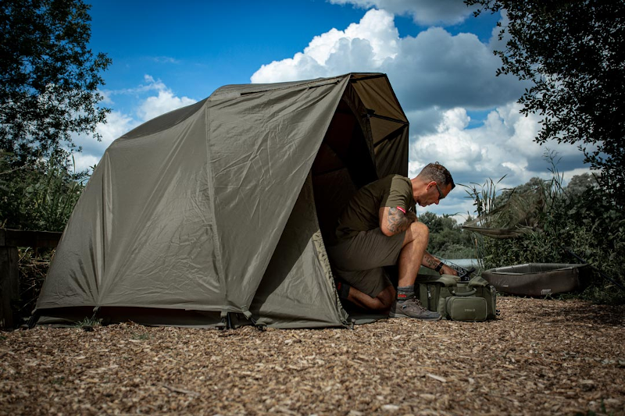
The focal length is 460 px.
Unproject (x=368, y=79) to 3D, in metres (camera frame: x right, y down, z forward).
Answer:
(0.60, -1.38, 4.95)

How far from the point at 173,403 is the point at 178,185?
2.26m

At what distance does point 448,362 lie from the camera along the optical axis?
288 centimetres

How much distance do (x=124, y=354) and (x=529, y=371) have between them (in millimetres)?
2606

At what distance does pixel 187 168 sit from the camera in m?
4.16

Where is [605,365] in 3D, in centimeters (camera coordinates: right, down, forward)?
(185, 100, 291)

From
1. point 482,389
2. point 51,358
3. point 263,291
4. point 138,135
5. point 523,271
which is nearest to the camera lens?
point 482,389

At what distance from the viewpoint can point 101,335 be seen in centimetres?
368

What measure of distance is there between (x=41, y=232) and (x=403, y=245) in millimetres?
3691

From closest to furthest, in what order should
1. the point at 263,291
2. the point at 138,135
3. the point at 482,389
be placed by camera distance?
the point at 482,389, the point at 263,291, the point at 138,135

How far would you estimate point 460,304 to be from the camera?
13.9ft

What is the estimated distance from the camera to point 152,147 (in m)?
4.54

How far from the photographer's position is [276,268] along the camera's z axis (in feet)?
13.1

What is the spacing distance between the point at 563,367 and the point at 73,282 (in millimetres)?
4018

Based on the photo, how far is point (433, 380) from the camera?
254 cm

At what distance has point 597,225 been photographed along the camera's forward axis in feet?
19.8

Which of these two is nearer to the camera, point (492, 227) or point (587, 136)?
point (587, 136)

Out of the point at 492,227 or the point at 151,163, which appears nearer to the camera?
the point at 151,163

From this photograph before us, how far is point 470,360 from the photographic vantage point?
294 cm

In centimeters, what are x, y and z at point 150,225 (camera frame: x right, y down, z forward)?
(-145, 15, 412)

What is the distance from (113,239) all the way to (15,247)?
0.88m

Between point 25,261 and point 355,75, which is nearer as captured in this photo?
point 355,75

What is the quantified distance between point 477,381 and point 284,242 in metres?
2.04
